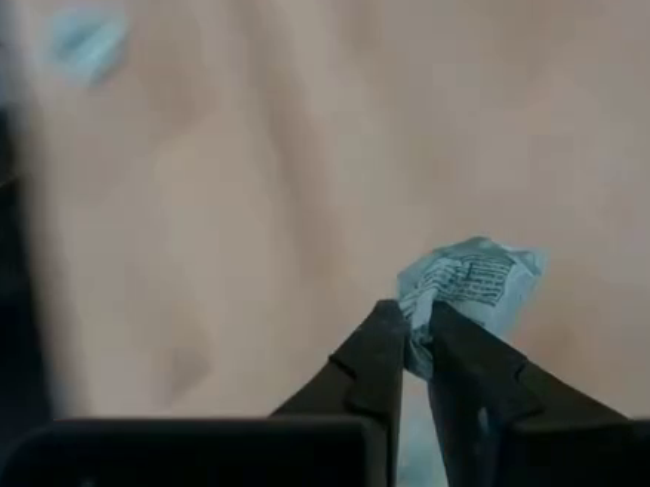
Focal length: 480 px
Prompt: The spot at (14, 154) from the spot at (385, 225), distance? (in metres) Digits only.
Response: 0.244

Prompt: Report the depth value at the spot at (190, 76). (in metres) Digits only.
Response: 0.265

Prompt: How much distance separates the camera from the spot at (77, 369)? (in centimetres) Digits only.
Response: 28.8

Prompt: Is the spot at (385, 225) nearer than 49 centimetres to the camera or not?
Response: Yes

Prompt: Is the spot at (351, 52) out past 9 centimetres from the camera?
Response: Yes

